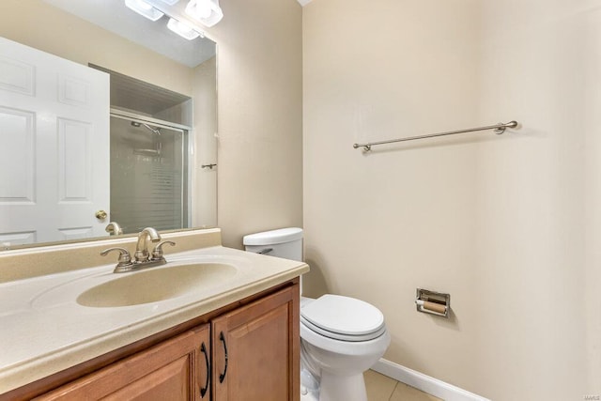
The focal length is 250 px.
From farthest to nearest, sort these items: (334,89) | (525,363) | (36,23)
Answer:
(334,89) > (525,363) > (36,23)

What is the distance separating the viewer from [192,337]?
0.59 meters

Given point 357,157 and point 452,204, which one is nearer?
point 452,204

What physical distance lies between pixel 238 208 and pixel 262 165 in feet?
1.05

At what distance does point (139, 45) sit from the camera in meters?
1.05

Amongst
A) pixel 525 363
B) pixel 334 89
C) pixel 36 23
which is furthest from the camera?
pixel 334 89

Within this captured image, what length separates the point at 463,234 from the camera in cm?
128

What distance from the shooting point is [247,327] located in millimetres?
715

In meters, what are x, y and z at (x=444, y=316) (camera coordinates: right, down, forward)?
(0.76, 0.61, 1.31)

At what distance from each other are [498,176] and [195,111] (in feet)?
4.93

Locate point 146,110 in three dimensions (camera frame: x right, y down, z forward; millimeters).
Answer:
(-658, -384, 1061)

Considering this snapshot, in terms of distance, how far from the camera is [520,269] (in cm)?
115

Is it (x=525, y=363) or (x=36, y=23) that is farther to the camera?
(x=525, y=363)

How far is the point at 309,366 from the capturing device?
1263 mm

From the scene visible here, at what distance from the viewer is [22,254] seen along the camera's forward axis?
0.74 m

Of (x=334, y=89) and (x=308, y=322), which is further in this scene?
(x=334, y=89)

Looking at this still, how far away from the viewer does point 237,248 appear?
1.38m

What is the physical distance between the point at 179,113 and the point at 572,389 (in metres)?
2.10

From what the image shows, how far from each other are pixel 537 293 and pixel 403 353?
75cm

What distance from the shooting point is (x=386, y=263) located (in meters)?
1.51

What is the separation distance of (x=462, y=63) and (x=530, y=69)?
28 centimetres

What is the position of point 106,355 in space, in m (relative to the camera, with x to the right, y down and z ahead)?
(-0.36, 0.29, 0.47)

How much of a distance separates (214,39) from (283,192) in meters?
0.93
